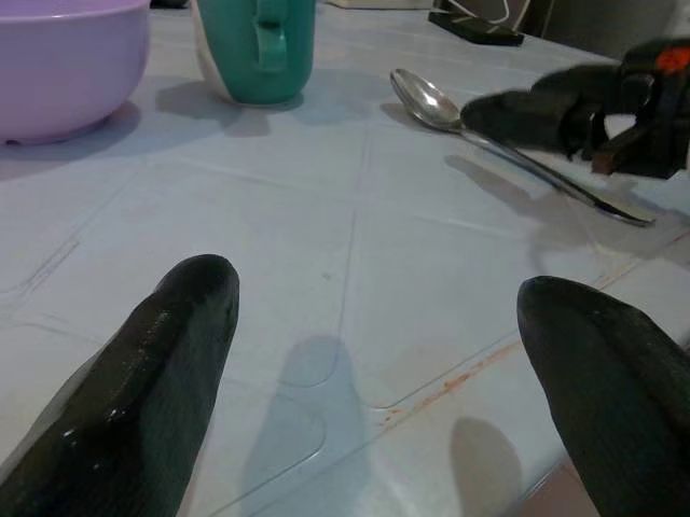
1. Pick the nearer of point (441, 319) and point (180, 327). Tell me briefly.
Point (180, 327).
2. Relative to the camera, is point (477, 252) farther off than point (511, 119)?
No
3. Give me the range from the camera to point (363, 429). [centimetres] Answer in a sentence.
That's 12.1 cm.
